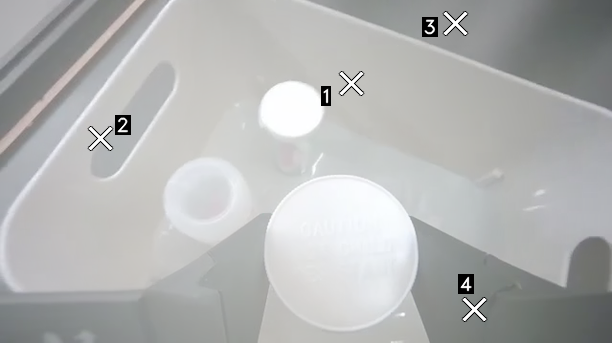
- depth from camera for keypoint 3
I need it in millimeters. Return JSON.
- {"value_mm": 229}
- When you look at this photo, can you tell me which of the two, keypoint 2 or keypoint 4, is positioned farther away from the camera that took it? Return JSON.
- {"value": "keypoint 2"}
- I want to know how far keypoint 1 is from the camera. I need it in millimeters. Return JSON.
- {"value_mm": 154}
